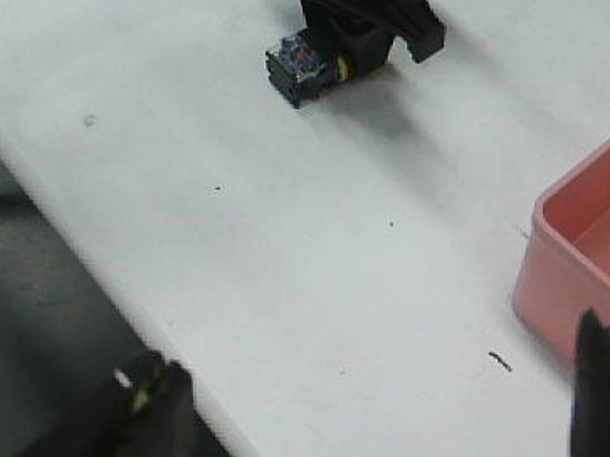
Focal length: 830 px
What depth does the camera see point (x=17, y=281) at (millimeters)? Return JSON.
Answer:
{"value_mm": 1343}
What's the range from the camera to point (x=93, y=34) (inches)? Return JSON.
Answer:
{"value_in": 22.0}
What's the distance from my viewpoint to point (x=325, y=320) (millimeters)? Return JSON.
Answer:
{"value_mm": 458}
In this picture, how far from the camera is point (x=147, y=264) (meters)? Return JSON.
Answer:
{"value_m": 0.473}
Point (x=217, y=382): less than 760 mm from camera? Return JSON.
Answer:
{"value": true}
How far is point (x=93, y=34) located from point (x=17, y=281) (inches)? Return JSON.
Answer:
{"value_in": 34.2}
